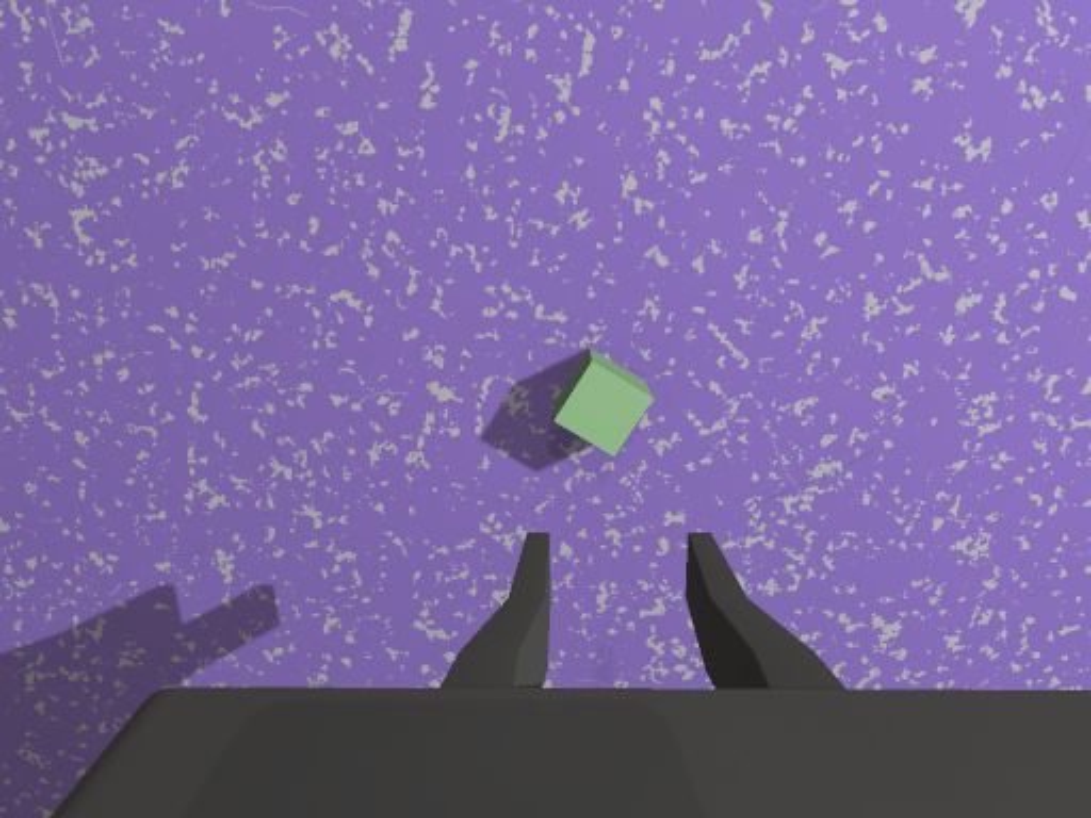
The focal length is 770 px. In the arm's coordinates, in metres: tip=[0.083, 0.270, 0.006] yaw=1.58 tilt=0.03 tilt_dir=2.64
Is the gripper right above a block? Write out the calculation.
Block: pixel (601, 401)
Where the gripper would land: (597, 439)
Gap right in the image: about 0.002 m
Gap up in the image: about 0.013 m
Image right, in the arm's axes = (cos(yaw), sin(yaw)) = (cos(1.58), sin(1.58)) = (-0.009, 1.000)
Image up, in the arm's axes = (-sin(yaw), cos(yaw)) = (-1.000, -0.009)
Move = gap right * image right + gap up * image up = 0.002 * (-0.009, 1.000) + 0.013 * (-1.000, -0.009) = (-0.013, 0.002) m
New position = tip + move = (0.083, 0.270) + (-0.013, 0.002) = (0.070, 0.272) m
Distance to move = sqrt((-0.013)^2 + 0.002^2) = 0.013 m
Lined up (within 0.02 m)? 0.013 < 0.02, so yes
